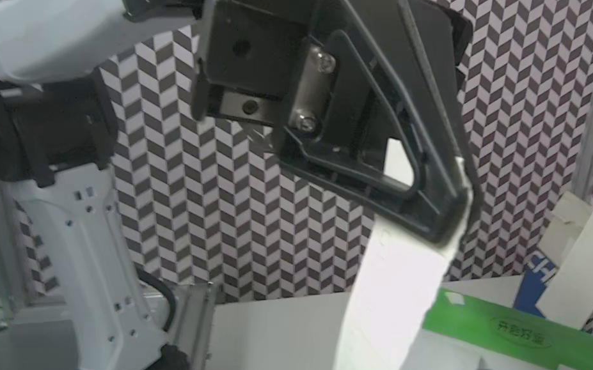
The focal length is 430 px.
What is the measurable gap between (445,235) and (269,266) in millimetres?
738

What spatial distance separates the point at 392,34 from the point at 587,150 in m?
0.83

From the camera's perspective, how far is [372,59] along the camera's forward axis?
0.379ft

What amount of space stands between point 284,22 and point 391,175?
6.1cm

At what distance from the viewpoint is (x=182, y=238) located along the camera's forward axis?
0.79 m

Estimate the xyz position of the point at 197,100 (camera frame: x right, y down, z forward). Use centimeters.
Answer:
(-3.5, -2.9, 16.5)

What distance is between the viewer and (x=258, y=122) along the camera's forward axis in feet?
0.53

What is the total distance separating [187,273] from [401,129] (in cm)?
75.6

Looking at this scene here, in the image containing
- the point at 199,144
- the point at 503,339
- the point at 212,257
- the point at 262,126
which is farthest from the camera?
the point at 212,257

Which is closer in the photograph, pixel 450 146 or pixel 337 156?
pixel 450 146

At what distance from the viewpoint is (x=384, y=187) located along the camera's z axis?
0.373ft

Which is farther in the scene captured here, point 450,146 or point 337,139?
point 337,139

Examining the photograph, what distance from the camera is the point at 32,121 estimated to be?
39.2 centimetres

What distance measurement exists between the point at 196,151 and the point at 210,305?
0.828 feet

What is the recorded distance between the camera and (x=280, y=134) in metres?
0.15

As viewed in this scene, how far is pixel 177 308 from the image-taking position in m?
0.78

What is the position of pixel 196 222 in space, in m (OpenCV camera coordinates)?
(-0.161, 0.058, 0.777)

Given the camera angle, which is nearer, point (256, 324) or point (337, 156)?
point (337, 156)

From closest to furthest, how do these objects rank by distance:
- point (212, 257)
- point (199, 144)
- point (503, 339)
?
point (503, 339) → point (199, 144) → point (212, 257)

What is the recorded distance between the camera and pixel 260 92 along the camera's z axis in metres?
0.15

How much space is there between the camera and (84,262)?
0.44 meters

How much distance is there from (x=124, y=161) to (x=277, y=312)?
0.34 metres

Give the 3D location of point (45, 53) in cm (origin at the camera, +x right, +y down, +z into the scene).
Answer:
(-18.0, -9.2, 34.7)
